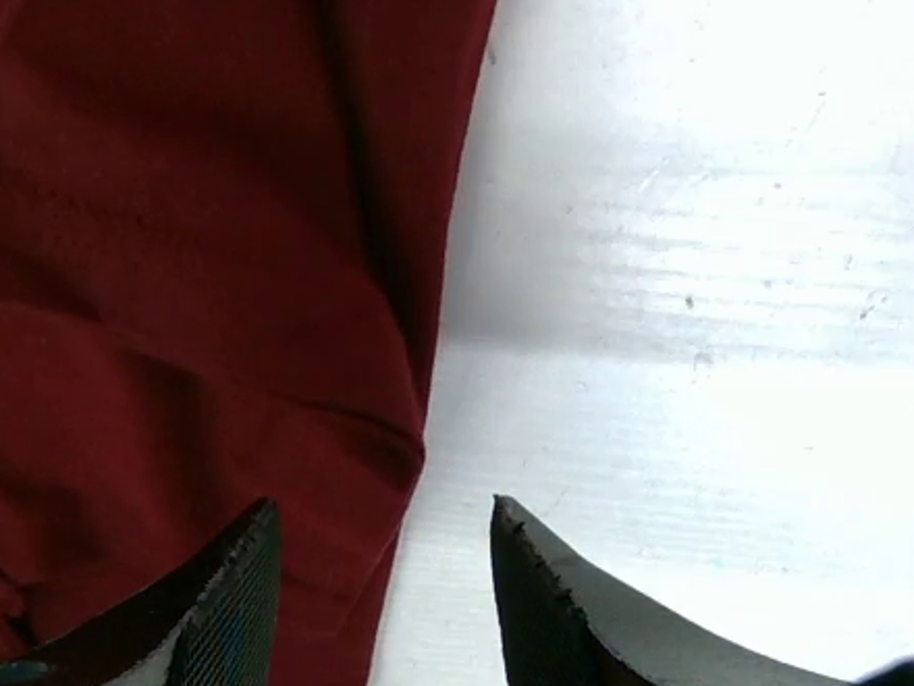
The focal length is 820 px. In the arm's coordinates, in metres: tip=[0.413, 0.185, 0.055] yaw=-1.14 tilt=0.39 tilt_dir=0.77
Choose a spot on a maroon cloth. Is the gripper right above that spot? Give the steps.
Maroon cloth: at (84, 169)
Where the gripper would land: (407, 417)
Offset right in the picture ≈ -0.058 m
Offset up in the picture ≈ 0.054 m
Picture right, in the arm's axes = (cos(yaw), sin(yaw)) = (cos(-1.14), sin(-1.14)) = (0.418, -0.909)
Picture up, in the arm's axes = (-sin(yaw), cos(yaw)) = (0.909, 0.418)
Move = offset right × picture right + offset up × picture up = -0.058 × (0.418, -0.909) + 0.054 × (0.909, 0.418) = (0.025, 0.075) m
Target = tip + move = (0.413, 0.185) + (0.025, 0.075) = (0.438, 0.260) m
Distance to move = √(0.025² + 0.075²) = 0.079 m
Lined up (within 0.02 m)? 0.079 ≥ 0.02, so no
